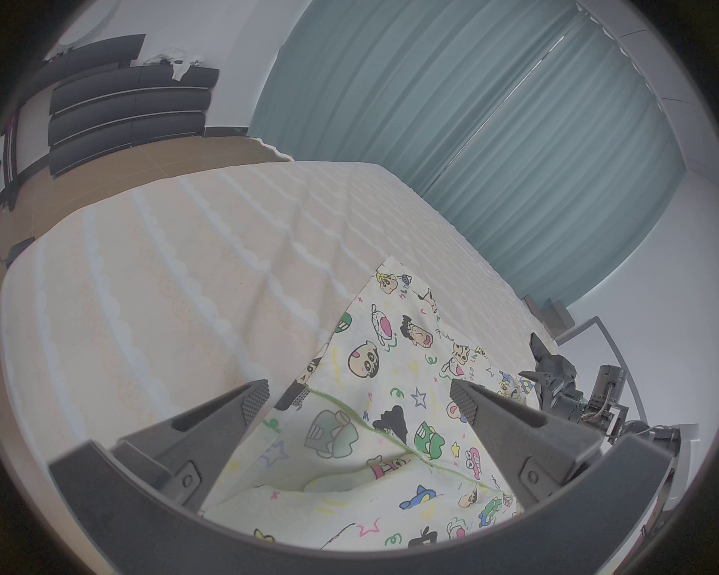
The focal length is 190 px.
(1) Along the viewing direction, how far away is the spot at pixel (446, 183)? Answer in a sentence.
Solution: I'd say 1176 millimeters.
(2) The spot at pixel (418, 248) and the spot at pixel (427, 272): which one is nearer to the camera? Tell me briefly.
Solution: Should be the spot at pixel (427, 272).
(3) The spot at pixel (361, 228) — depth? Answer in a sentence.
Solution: Its depth is about 411 millimeters.
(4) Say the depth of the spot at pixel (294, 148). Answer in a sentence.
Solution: I'd say 1425 millimeters.
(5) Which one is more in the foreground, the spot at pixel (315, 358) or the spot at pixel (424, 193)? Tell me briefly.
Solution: the spot at pixel (315, 358)
